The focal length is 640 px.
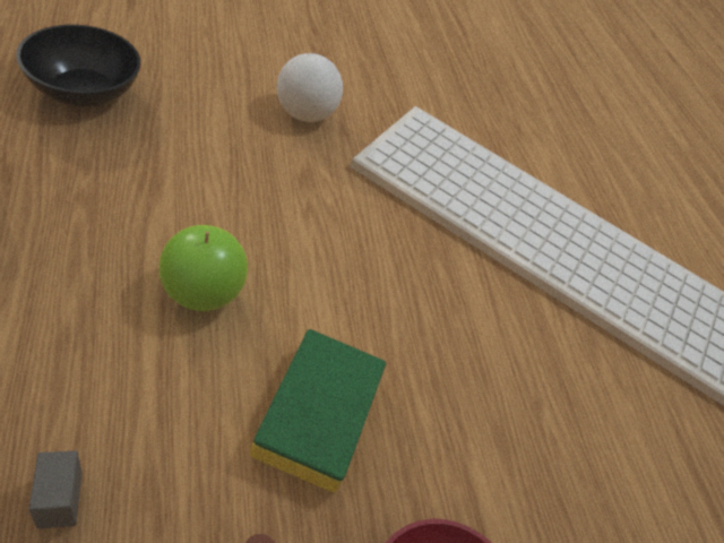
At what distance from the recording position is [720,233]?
28.53 inches

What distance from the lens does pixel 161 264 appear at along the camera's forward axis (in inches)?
18.26

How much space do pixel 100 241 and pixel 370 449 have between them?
0.268 meters

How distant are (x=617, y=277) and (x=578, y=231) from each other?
2.35 inches

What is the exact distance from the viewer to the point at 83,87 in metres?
0.612

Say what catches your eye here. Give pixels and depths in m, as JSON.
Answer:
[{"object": "sponge", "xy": [319, 411], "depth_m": 0.435}, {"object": "block", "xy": [55, 490], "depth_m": 0.358}, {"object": "keyboard", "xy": [554, 246], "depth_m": 0.619}, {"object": "ball", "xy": [309, 87], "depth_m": 0.618}]

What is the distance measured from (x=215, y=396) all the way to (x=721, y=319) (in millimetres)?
474

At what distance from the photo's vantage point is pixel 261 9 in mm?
784

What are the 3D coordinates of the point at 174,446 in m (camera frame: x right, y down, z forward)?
(-0.124, 0.115, 0.423)

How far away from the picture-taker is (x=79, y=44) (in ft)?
2.051

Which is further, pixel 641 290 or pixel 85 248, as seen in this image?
pixel 641 290

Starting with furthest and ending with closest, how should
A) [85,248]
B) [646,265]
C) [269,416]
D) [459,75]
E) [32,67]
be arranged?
[459,75], [646,265], [32,67], [85,248], [269,416]

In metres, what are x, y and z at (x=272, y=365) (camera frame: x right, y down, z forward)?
(-0.067, 0.070, 0.479)

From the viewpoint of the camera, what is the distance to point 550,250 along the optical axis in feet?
2.002

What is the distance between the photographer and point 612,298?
590 mm

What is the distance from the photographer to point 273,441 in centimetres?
41.4

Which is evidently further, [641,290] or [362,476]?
[641,290]

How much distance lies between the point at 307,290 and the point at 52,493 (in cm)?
24.1
